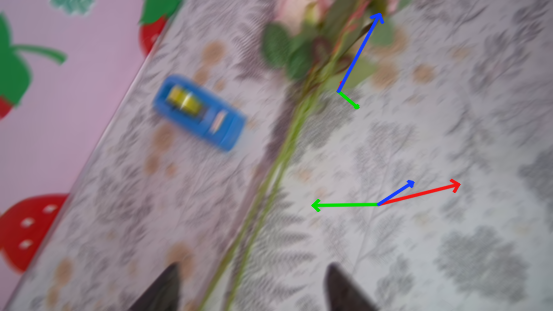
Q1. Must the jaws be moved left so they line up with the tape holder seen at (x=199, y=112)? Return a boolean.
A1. True

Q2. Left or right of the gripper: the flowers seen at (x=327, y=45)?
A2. right

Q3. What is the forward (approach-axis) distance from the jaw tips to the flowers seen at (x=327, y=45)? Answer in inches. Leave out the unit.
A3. 6.1

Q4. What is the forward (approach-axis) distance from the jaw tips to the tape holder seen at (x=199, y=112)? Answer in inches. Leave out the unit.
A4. 7.0

